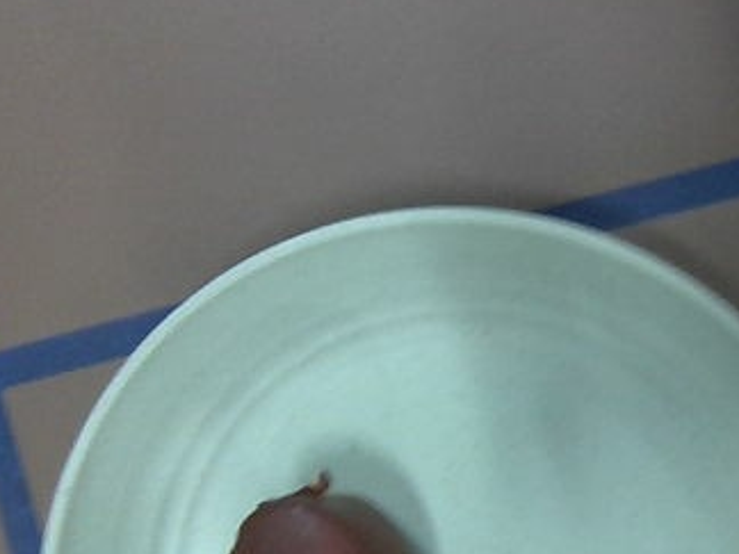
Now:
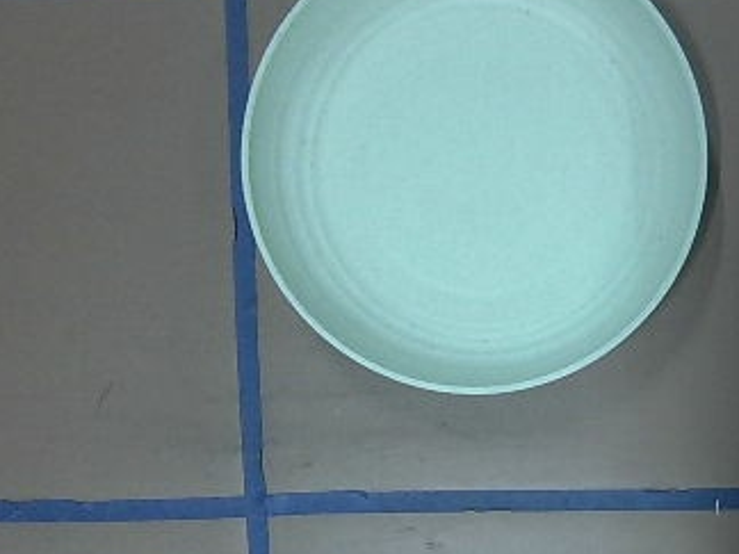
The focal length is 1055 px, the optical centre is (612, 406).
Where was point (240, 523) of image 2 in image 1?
out of view
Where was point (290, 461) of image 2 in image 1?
out of view
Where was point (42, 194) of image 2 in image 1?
out of view
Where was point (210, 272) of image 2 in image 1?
out of view
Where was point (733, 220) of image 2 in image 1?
out of view
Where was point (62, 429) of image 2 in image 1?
out of view
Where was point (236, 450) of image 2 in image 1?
out of view
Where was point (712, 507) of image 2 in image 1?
out of view
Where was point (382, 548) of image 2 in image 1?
out of view
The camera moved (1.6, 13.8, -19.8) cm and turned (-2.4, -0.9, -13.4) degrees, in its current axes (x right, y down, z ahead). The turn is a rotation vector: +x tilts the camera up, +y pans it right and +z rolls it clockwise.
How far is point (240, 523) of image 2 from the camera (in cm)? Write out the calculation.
Same point in image 1: out of view, so can't triangulate
Depth ≈ 49.1 cm
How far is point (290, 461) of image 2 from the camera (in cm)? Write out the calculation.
Same point in image 1: out of view, so can't triangulate
Depth ≈ 48.8 cm
